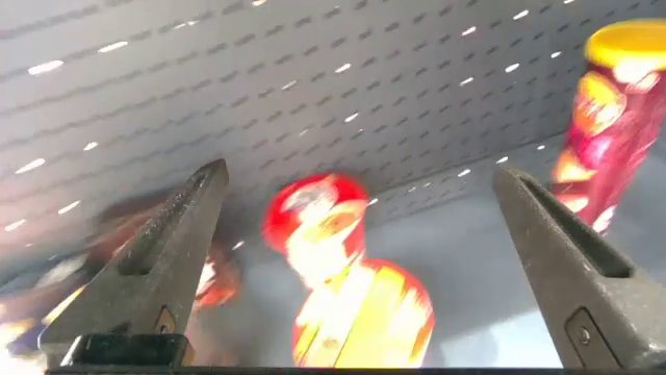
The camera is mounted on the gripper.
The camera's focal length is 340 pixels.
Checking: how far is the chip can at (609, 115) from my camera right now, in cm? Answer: 28.2 cm
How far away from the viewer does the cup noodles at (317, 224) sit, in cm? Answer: 32.9 cm
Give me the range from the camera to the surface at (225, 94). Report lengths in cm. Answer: 30.6 cm
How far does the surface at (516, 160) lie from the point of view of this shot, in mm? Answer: 446 mm
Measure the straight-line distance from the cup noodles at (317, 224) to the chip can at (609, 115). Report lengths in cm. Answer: 26.2 cm
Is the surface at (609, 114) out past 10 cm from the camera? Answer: yes
